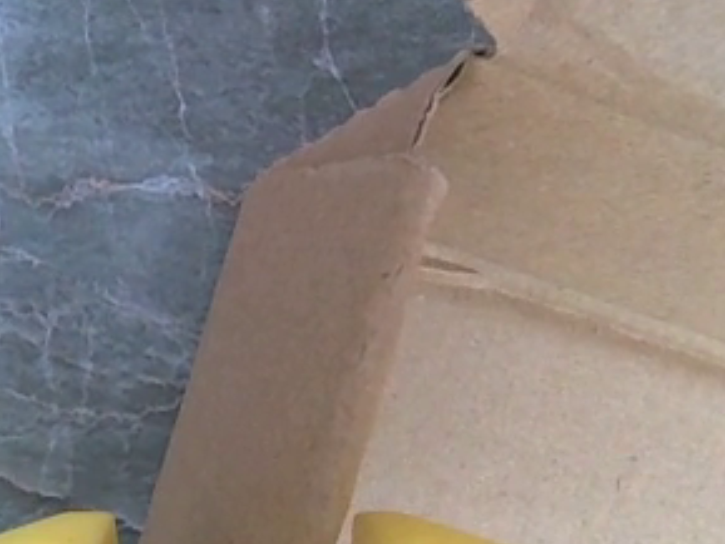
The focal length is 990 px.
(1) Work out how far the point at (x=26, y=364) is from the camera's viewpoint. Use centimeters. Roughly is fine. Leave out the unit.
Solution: 12
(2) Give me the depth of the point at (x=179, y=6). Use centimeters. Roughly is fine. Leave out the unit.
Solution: 13
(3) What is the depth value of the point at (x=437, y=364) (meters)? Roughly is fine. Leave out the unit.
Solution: 0.14
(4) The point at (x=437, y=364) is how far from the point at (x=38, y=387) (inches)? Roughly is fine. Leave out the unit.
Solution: 2
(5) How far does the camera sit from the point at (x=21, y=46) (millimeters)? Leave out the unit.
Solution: 120
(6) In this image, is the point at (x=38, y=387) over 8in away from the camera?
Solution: no
